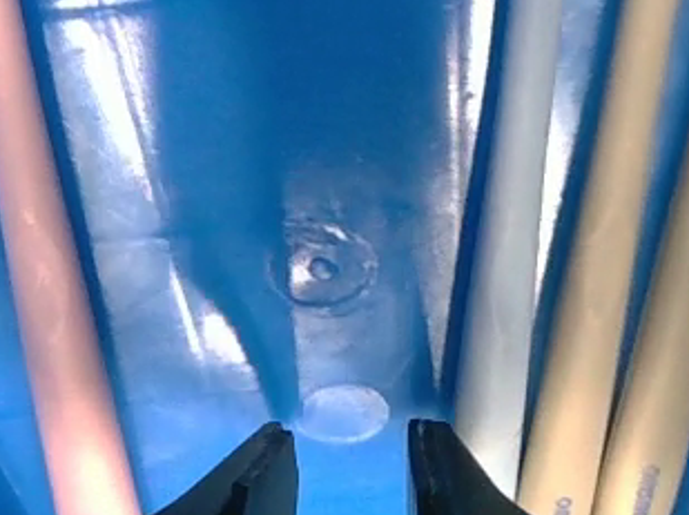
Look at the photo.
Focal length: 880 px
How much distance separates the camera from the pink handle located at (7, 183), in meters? Around 0.112 meters.
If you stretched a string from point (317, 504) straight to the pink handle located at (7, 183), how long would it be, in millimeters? About 86 millimeters, straight-line.
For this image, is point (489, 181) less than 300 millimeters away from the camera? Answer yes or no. Yes.
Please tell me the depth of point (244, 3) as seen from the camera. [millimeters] That's 105 millimeters.
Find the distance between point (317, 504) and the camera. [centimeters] 16.6 centimeters, roughly.
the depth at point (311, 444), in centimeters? 15.4 centimeters from the camera.
